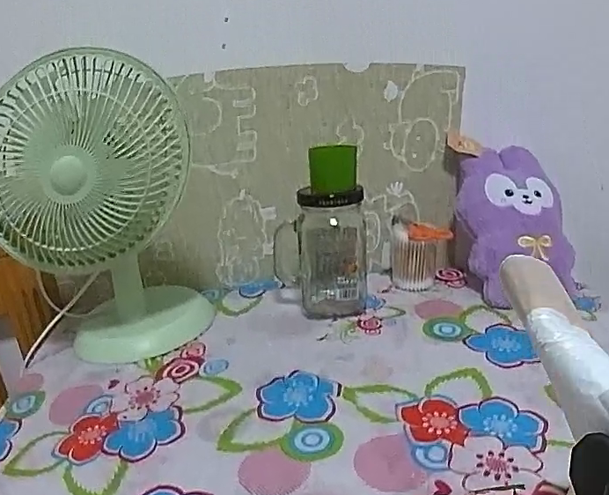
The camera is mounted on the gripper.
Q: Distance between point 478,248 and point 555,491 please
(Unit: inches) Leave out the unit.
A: 14.3
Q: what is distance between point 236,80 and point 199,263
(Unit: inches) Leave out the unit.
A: 9.7
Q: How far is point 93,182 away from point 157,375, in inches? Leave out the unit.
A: 7.9
